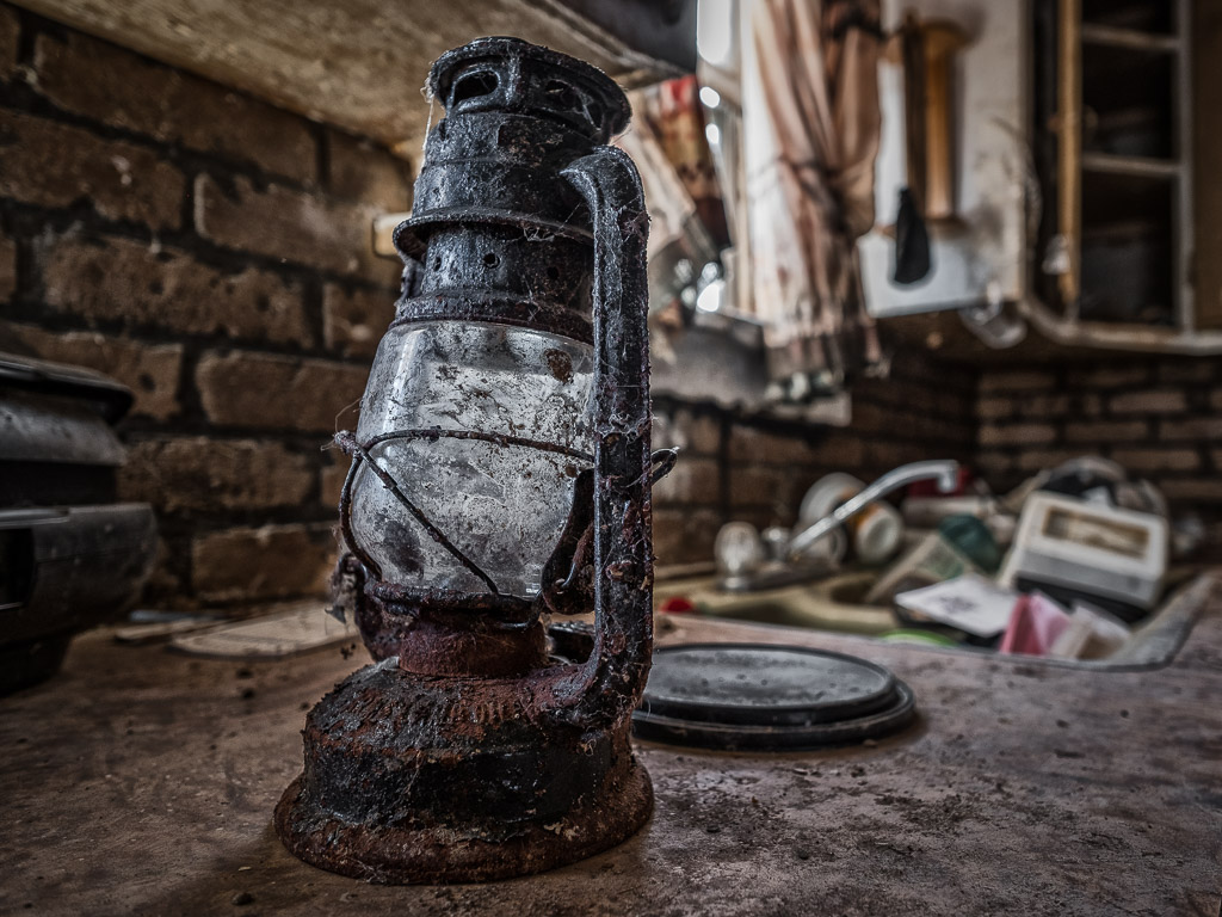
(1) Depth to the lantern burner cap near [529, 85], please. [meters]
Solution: Approx. 0.299m
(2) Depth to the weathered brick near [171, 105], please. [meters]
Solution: Approx. 0.621m
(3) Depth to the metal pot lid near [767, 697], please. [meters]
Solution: Approx. 0.412m
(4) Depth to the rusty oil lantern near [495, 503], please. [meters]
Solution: Approx. 0.291m
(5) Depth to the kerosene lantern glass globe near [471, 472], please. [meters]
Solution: Approx. 0.290m
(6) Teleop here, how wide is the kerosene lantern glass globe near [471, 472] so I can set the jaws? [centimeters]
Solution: Approx. 8.1cm
